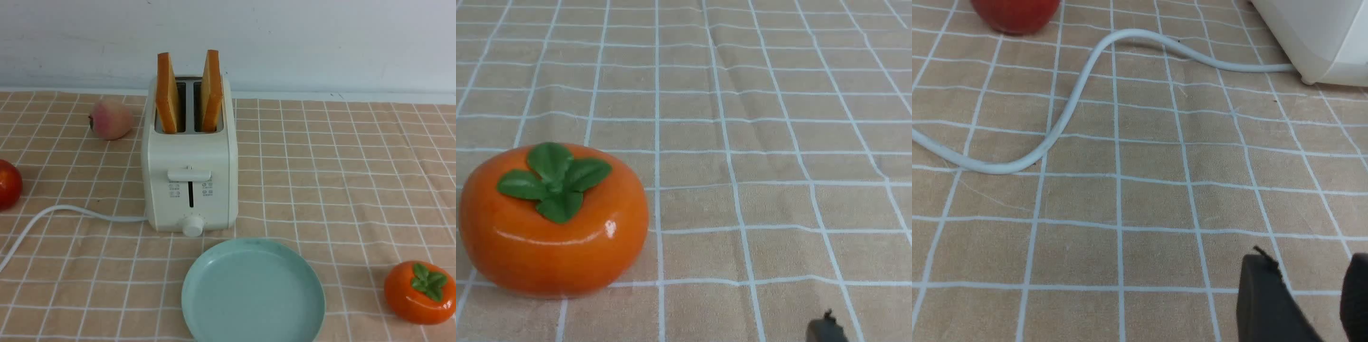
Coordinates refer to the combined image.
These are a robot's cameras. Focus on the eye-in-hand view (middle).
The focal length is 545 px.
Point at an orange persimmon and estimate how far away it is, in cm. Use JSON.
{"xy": [552, 219], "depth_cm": 24.1}
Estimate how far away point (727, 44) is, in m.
0.489
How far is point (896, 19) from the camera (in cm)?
54.0
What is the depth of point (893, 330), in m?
0.265
